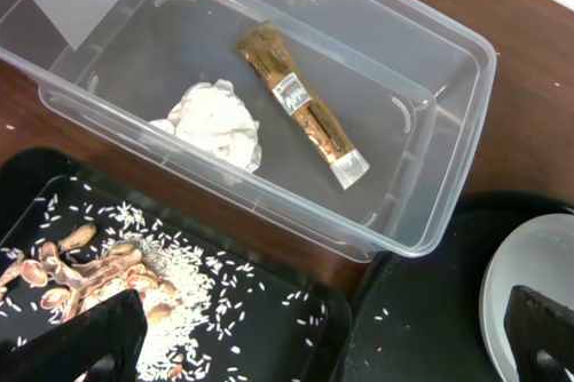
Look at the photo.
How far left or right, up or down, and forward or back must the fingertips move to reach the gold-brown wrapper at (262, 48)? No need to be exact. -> left: 6 cm, up: 3 cm, forward: 28 cm
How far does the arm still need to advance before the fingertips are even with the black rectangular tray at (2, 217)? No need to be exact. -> 16 cm
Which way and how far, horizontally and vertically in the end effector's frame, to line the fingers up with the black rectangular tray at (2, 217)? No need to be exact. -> left: 24 cm, down: 7 cm
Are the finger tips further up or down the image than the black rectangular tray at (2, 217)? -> down
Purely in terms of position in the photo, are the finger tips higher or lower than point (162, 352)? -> higher
